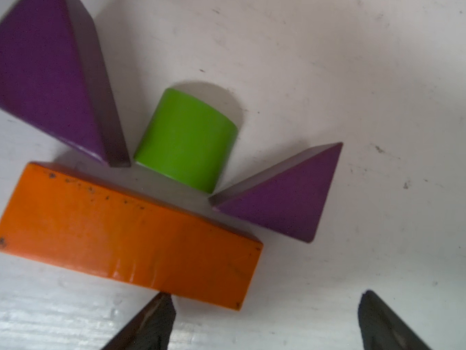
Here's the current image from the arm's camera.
Do we move right or left to line up with the orange block at <128, 235>? Use a full sentence.
Answer: To center on the orange block at <128, 235>, the arm must translate left.
Relative to the hand, does the green cylinder at <185, 139> fall on the left or right? Use a full sentence.
Answer: Relative to the end effector, the green cylinder at <185, 139> falls on the left.
vertical distance from gripper axis to the orange block at <128, 235> (tool frame) in meters? Use a full sentence.
Answer: The vertical component of the orange block at <128, 235>'s offset from the gripper axis, in the wrist image, is 0.030 m up.
Quick one: in the hand's frame, is the green cylinder at <185, 139> up or down from the tool line, and how far in meters? Use a full sentence.
Answer: Seen from the wrist camera, the green cylinder at <185, 139> sits off the gripper axis vertically, at 0.059 m up.
Tell me the along-axis distance from the gripper's tips to the green cylinder at <185, 139>. Use meters. Use a full sentence.
Answer: In the pointing direction, the distance still to close between the jaws and the green cylinder at <185, 139> is 0.022 m.
